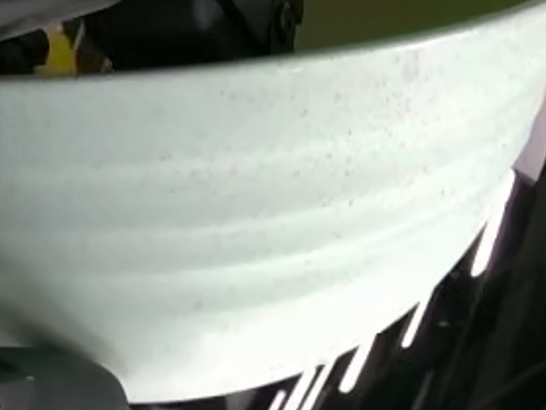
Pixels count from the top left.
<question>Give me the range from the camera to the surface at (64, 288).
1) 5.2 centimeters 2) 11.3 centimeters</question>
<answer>2) 11.3 centimeters</answer>
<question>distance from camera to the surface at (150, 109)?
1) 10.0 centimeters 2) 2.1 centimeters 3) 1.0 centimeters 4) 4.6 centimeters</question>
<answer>1) 10.0 centimeters</answer>
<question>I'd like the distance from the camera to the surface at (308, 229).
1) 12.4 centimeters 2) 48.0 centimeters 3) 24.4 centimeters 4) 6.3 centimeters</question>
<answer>1) 12.4 centimeters</answer>
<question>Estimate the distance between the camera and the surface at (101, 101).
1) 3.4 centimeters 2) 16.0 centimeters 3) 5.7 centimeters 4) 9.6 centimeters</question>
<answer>4) 9.6 centimeters</answer>
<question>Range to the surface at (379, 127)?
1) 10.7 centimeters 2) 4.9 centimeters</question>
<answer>1) 10.7 centimeters</answer>
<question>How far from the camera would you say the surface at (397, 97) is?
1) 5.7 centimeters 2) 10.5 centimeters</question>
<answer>2) 10.5 centimeters</answer>
